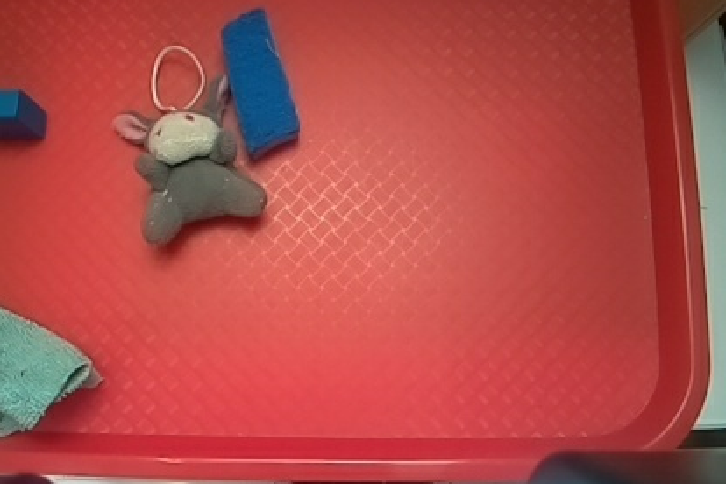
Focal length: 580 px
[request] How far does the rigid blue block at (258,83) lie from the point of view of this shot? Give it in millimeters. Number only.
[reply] 301
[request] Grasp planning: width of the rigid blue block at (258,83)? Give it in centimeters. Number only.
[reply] 2.8
